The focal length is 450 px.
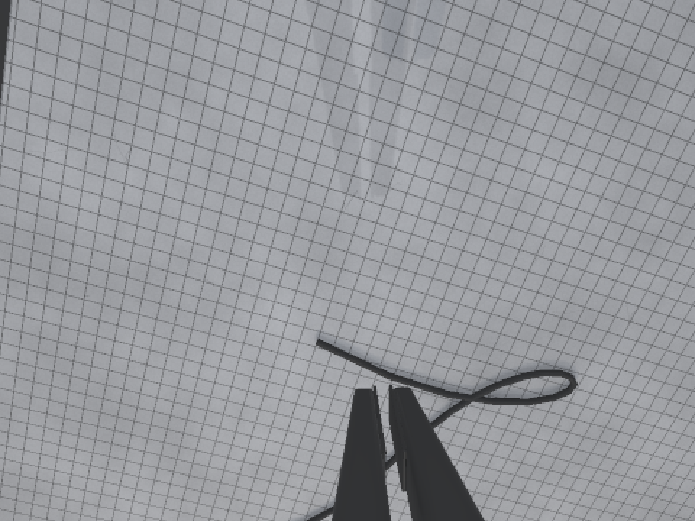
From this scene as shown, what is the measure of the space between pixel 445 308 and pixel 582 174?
87mm

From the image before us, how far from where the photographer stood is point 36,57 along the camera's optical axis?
0.598 ft

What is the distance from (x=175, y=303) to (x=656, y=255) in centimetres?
23.0

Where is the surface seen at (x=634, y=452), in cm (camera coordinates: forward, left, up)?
(24.3, -15.8, -10.5)

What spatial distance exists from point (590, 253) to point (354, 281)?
0.113m

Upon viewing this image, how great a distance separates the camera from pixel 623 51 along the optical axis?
0.185 m

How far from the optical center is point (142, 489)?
24.5 centimetres

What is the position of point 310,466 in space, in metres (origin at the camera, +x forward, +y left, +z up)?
(0.242, 0.020, -0.112)

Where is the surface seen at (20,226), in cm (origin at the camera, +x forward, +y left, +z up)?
(20.2, 14.6, 1.5)

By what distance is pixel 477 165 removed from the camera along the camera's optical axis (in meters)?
0.197

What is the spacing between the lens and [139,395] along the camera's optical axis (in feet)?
0.748

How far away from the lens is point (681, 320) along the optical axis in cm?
22.1

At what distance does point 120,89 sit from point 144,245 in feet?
0.219

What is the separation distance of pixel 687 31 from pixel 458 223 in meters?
0.121

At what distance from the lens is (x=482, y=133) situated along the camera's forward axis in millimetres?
193

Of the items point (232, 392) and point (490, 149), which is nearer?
point (490, 149)

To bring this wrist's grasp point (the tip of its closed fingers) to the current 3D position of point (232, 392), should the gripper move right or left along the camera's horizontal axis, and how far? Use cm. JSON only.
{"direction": "left", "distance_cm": 7.1}

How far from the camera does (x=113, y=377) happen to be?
225 mm

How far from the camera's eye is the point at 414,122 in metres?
0.192

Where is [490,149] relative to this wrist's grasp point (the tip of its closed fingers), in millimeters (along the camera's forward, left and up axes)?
(41, -51, 98)

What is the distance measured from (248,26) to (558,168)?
0.145 metres
